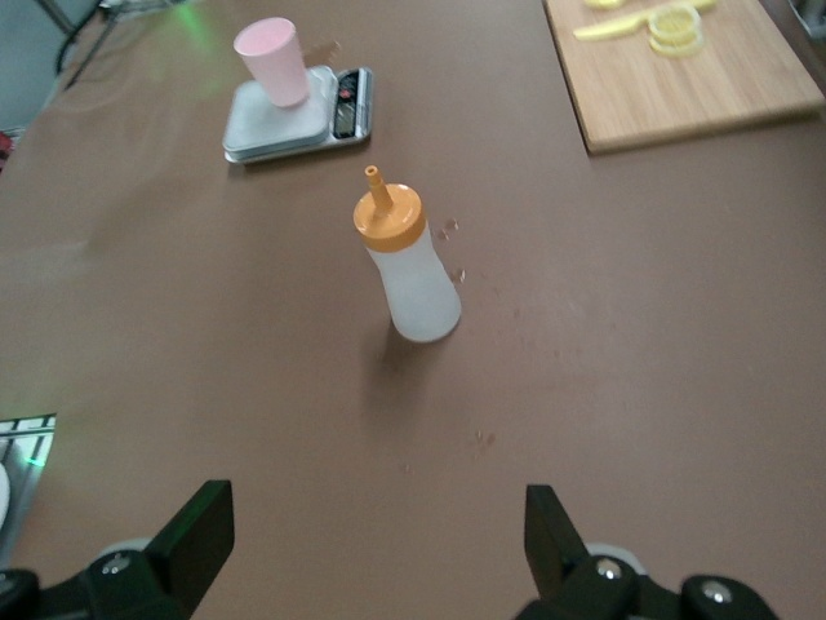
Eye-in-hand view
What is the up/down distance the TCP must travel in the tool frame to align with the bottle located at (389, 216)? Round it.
11 centimeters up
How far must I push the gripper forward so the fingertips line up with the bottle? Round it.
22 centimeters
